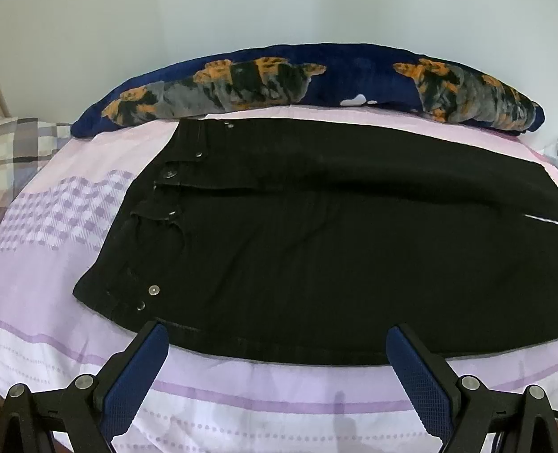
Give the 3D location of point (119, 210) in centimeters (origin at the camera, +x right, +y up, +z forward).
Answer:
(-19.3, 2.3, 29.1)

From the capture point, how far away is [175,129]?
41.3 centimetres

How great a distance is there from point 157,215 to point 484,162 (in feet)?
1.657

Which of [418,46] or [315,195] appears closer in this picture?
[315,195]

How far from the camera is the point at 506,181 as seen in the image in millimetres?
332

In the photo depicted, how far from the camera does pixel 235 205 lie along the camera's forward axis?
288 mm

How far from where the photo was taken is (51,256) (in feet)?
0.816

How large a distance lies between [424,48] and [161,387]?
751 millimetres

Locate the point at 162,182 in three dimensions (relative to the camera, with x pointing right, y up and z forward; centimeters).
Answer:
(-14.1, 5.5, 30.9)

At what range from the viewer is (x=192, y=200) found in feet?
0.958

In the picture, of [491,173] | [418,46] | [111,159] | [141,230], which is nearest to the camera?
[141,230]

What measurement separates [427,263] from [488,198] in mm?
174

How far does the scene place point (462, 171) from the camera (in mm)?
322

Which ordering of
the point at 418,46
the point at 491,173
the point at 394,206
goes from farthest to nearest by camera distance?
the point at 418,46, the point at 491,173, the point at 394,206

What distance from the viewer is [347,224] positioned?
272 millimetres

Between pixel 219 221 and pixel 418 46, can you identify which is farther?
pixel 418 46

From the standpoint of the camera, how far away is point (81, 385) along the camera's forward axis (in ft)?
0.186

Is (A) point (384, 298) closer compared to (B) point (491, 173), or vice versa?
(A) point (384, 298)

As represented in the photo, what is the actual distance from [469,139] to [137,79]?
69.0cm

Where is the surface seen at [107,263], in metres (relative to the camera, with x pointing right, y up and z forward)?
(-0.162, -0.033, 0.221)

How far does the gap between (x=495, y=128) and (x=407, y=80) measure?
11.04 inches

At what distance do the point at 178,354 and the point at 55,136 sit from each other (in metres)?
0.638

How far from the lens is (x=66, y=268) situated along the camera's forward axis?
0.231 m
